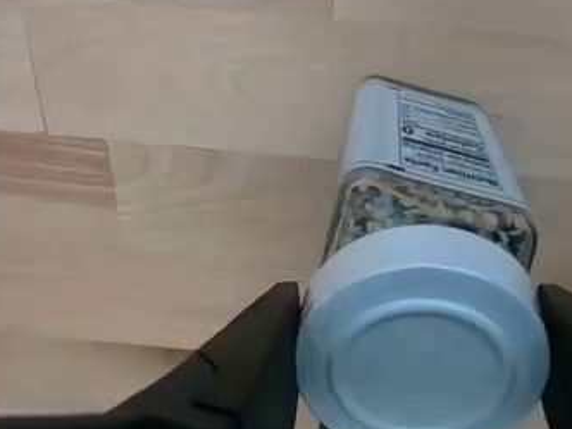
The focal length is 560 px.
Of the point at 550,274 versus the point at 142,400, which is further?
the point at 550,274

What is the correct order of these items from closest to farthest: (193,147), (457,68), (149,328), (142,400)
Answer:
(142,400), (457,68), (193,147), (149,328)

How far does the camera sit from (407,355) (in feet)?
0.289

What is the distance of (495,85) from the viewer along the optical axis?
0.171 metres

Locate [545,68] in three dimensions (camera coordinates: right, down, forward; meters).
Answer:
(0.082, -0.046, 0.165)

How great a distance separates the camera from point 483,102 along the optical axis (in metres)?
0.175

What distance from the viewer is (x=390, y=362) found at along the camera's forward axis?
0.089 m

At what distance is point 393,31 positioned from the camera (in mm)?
169

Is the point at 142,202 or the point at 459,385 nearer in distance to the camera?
the point at 459,385

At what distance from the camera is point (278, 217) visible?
209 mm

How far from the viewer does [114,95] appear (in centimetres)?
19.6

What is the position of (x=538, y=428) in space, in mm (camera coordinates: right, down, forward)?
(116, 99, 243)

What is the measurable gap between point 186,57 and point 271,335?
0.127 meters

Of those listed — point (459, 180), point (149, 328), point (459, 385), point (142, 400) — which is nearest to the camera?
point (142, 400)

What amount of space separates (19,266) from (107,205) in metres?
0.050

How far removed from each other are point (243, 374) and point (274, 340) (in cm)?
1.2

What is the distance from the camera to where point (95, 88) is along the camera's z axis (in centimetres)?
19.6

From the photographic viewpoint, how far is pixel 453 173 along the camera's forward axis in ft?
0.387

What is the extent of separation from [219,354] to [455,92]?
13.0 centimetres

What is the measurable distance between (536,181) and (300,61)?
3.57 inches

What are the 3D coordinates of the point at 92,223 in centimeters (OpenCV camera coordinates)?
(-7.2, 0.3, 22.4)

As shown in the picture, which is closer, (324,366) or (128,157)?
(324,366)

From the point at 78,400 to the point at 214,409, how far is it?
0.238m
